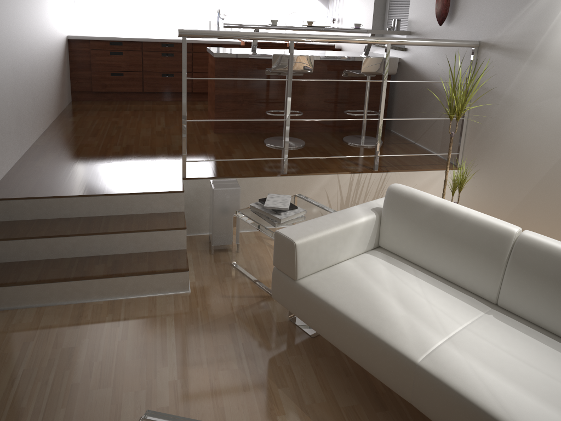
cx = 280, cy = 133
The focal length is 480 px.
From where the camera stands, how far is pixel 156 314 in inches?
104

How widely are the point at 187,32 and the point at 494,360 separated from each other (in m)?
2.53

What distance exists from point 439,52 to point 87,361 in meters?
3.60

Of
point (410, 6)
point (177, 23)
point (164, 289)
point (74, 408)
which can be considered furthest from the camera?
point (177, 23)

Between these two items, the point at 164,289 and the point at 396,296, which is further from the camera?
the point at 164,289

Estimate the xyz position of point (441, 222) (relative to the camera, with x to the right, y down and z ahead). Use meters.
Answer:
(0.81, 0.44, 2.41)

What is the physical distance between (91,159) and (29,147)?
0.64 meters

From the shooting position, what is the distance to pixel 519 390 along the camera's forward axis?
1682 millimetres

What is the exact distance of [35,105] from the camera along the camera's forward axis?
13.8 feet

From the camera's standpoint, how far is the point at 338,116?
5.03 metres

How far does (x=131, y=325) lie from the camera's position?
253 centimetres

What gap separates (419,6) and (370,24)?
110 cm

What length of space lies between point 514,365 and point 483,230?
63 centimetres

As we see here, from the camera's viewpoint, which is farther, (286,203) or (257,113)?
(257,113)

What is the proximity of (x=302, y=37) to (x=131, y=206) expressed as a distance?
165 cm

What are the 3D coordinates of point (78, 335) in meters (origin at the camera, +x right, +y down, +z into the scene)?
(-1.03, 1.03, 2.44)

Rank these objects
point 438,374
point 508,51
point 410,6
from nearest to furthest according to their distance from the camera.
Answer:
point 438,374
point 508,51
point 410,6

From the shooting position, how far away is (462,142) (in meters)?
3.98

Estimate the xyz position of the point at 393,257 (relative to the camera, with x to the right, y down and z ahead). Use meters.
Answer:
(0.61, 0.66, 2.58)

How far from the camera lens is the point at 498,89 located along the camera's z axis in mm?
3572

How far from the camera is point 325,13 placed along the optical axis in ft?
23.3

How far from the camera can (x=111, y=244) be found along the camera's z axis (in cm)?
293

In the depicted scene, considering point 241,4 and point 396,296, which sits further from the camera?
point 241,4
